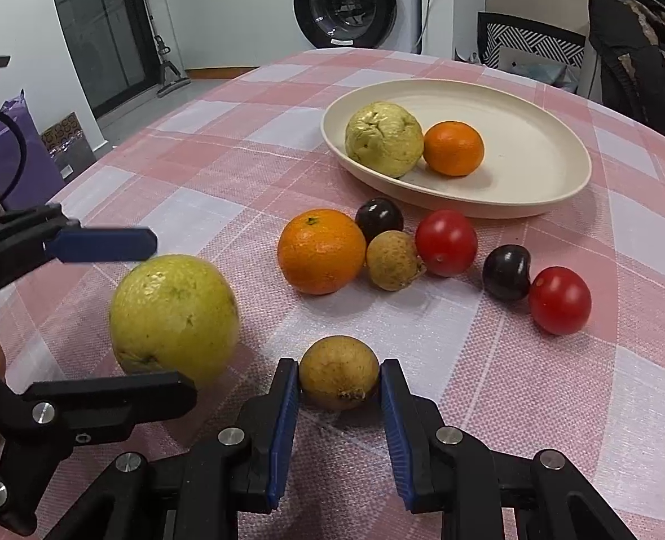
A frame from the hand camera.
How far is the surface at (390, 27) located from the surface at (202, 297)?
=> Approximately 1.412m.
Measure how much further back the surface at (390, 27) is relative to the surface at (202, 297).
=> Close to 0.997m.
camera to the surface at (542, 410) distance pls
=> Estimated at 0.109m.
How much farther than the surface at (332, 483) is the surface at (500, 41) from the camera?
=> Something like 1.173m.
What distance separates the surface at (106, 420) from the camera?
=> Depth: 0.073m.
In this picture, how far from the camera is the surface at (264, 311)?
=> I'd say 0.155m.
